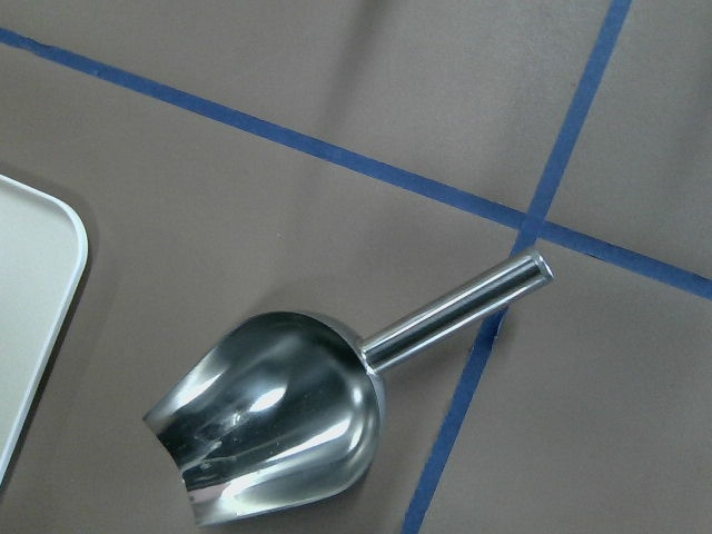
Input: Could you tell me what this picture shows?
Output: A shiny metal scoop lies on a grey surface crossed by blue lines, with the edge of a white object at the left.
Input: Depth of the spot at (112,346) from the viewer in inches? Reply in plain English.
Output: Roughly 12.6 inches.
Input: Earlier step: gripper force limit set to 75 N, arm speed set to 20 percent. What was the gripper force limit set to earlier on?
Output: The gripper force limit was set to 75 N.
Input: Tell me if the metal scoop at (278,422) is nearer to the camera than 20 inches. (yes/no)
Output: yes
Input: Depth of the spot at (663,367) from the viewer in inches? Reply in plain English.
Output: Its depth is about 10.5 inches.
Input: camera to the spot at (81,309) longer than camera to the spot at (458,411)? (yes/no)
Output: yes
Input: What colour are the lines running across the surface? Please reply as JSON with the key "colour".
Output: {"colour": "blue"}
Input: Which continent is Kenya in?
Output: Kenya is in Africa.
